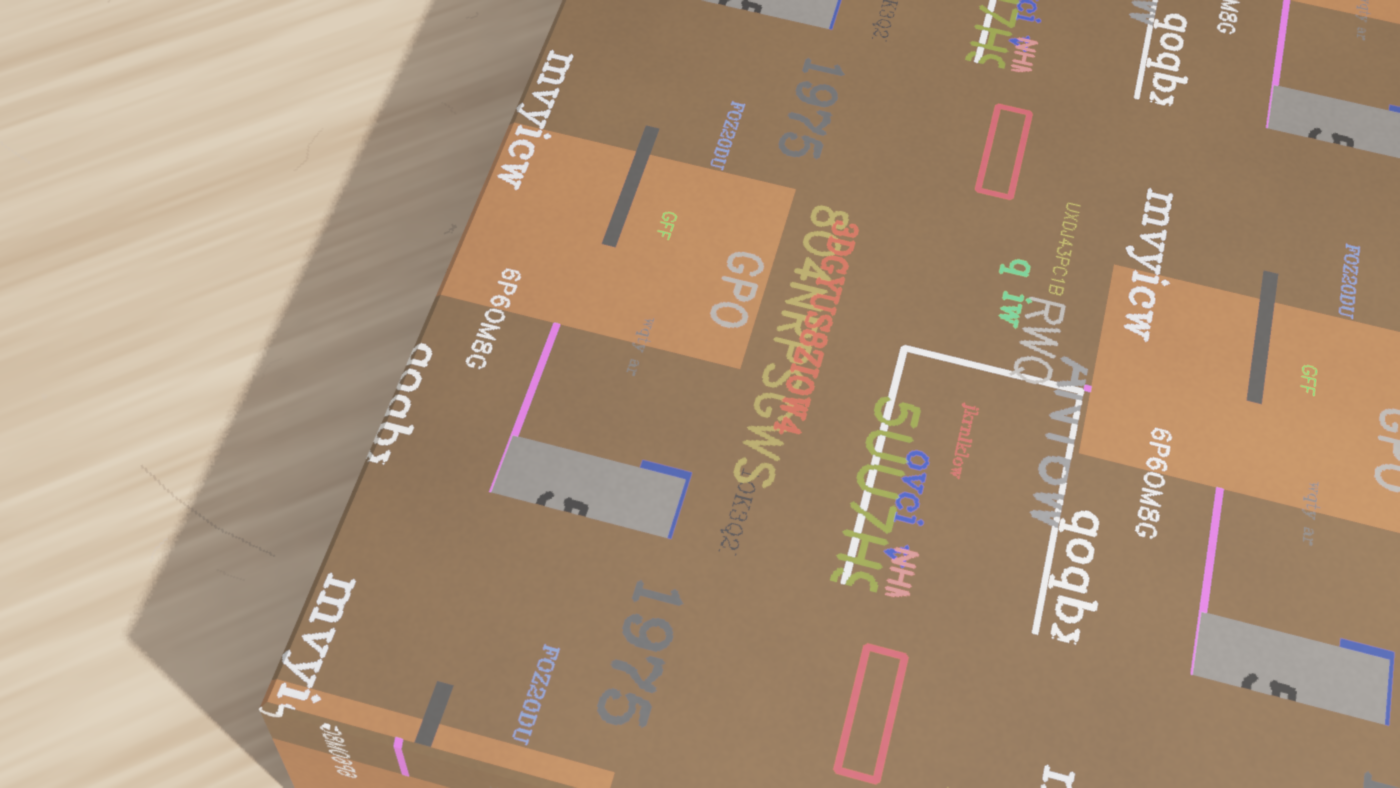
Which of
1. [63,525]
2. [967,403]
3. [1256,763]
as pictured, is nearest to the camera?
[1256,763]

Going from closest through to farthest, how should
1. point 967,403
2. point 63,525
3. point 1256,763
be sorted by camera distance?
point 1256,763
point 967,403
point 63,525

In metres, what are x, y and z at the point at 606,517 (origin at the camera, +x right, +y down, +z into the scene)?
(-0.011, 0.014, 0.213)

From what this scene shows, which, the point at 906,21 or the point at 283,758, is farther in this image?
the point at 906,21

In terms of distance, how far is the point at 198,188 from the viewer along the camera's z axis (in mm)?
278

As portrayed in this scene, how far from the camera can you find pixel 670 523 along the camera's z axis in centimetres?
21.3

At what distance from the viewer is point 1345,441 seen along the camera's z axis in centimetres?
22.2

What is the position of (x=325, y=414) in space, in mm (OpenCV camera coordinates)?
(-53, 3, 258)

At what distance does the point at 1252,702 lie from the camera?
204 mm

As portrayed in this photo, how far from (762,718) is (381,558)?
0.048 metres

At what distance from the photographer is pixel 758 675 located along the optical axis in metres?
0.203

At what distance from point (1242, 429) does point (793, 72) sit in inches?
3.05

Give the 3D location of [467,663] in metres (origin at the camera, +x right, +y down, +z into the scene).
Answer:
(-0.026, 0.030, 0.203)

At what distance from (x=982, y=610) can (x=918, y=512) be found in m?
0.014

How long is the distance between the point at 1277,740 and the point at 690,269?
90mm

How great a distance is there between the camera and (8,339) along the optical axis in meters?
0.263

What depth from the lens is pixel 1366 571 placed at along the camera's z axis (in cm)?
21.3

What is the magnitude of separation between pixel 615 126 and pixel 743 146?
17 millimetres

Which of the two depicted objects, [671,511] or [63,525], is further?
[63,525]

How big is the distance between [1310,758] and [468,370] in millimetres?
108

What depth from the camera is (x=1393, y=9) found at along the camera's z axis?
261 millimetres

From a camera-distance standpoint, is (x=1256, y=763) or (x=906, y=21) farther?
(x=906, y=21)

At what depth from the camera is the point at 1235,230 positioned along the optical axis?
23.9 centimetres
